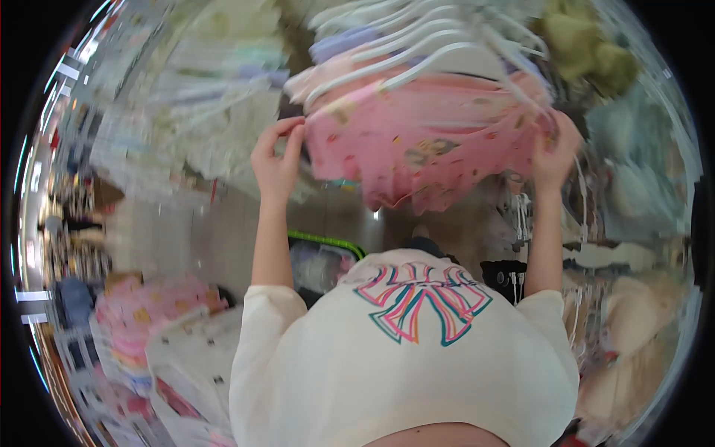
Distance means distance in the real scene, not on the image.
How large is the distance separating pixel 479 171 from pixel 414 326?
0.364m

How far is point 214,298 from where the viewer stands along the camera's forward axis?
873 millimetres

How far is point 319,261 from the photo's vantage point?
1.152 metres

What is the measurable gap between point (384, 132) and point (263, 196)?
0.200 meters

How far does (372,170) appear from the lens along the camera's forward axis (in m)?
0.466

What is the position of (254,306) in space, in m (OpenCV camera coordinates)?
(-0.157, 0.110, 0.301)

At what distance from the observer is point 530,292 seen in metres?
0.329

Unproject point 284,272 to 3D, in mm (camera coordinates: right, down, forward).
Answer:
(-119, 63, 344)

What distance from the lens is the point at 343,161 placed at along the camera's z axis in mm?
433

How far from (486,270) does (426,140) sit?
812 millimetres

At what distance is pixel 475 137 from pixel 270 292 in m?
0.402

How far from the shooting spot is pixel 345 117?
27.9cm

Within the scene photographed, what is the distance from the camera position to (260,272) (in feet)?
1.059

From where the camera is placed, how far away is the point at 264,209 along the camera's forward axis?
304mm

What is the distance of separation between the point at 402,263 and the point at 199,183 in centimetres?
88.7

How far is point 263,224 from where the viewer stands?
30.9 centimetres

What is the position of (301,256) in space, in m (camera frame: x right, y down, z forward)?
(-0.325, 0.132, 1.229)
